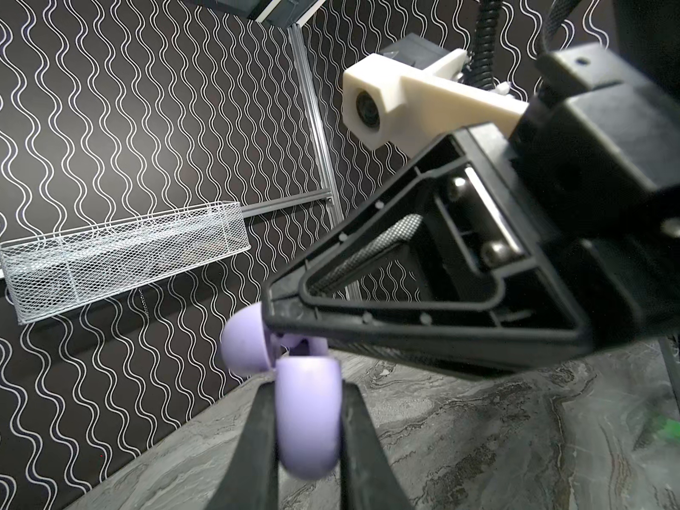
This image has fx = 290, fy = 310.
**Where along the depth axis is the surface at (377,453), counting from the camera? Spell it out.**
Seven centimetres.

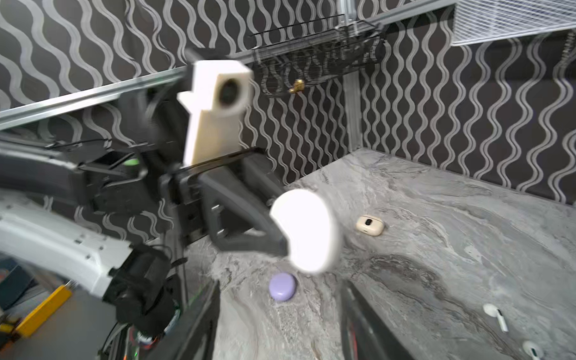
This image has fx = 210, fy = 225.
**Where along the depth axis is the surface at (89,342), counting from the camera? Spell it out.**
Thirty-eight centimetres.

